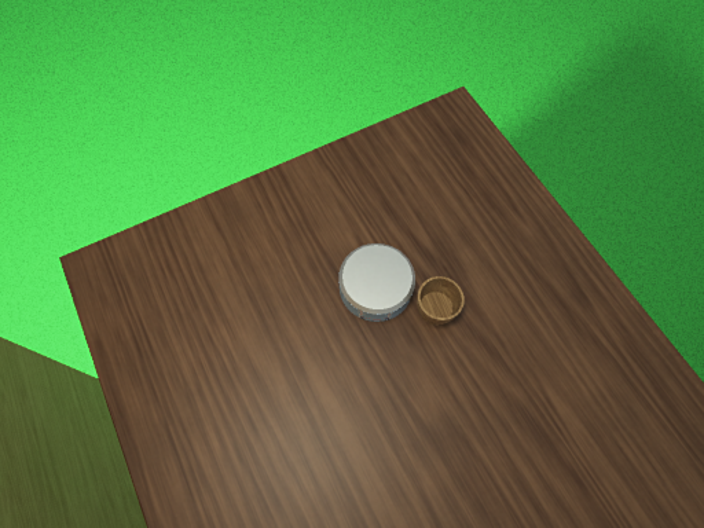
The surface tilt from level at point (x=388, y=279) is 0 degrees.
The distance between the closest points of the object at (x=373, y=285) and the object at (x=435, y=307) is 0.5 cm.
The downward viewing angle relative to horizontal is 66 degrees.
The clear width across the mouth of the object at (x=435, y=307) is 4.5 cm.
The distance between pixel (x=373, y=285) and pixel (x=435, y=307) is 7.8 cm.
